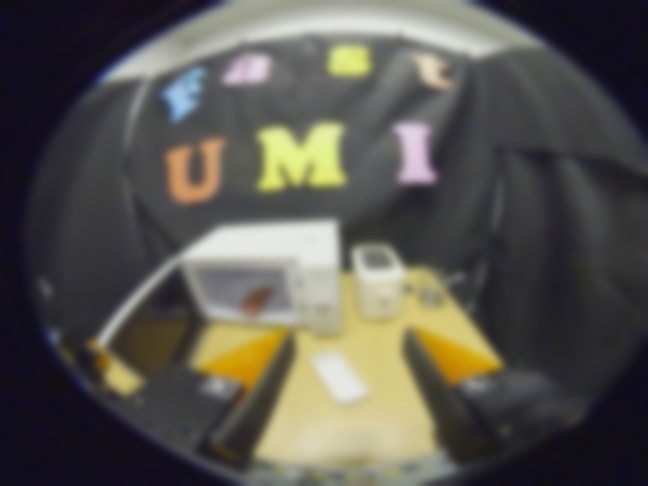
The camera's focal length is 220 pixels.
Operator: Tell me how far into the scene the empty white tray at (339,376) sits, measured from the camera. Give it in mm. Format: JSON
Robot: {"value_mm": 392}
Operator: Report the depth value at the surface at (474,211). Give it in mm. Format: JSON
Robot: {"value_mm": 836}
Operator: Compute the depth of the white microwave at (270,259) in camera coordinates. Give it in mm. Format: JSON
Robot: {"value_mm": 458}
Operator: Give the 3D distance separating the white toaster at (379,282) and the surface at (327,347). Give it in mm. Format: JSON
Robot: {"value_mm": 234}
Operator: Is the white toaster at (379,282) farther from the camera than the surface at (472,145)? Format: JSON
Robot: {"value": false}
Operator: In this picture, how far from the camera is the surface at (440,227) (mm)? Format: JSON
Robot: {"value_mm": 893}
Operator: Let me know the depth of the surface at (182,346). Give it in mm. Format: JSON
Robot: {"value_mm": 418}
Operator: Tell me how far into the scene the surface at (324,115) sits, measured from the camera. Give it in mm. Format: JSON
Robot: {"value_mm": 782}
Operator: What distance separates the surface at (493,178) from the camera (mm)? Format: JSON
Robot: {"value_mm": 758}
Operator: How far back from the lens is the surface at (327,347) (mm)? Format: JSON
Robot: {"value_mm": 491}
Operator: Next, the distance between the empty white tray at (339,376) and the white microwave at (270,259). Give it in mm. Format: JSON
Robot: {"value_mm": 335}
